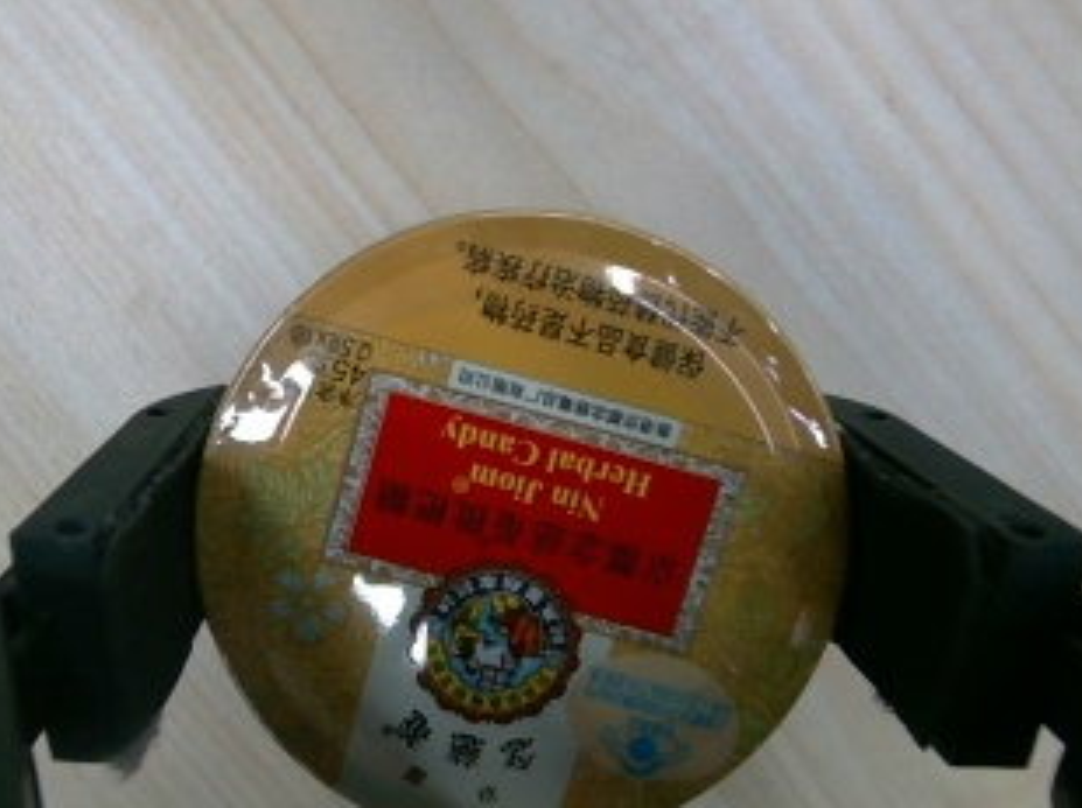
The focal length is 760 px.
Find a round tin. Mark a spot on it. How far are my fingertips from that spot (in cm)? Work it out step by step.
Where the fingertips would meet: pixel (500, 432), depth ≈ 11.2 cm
Round tin: pixel (519, 484), depth ≈ 7.1 cm
Forward = object depth − fingertip depth = 7.1 − 11.2 = -4.1 cm
Right of the fingertips ≈ -0.1 cm
Down from the fingertips ≈ 0.3 cm
Distance = √(forward² + right² + down²) = √((-4.1)² + (-0.1)² + 0.3²) = 4.1 cm
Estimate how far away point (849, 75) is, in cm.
12.0
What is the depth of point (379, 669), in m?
0.074
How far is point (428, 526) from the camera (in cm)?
7.2
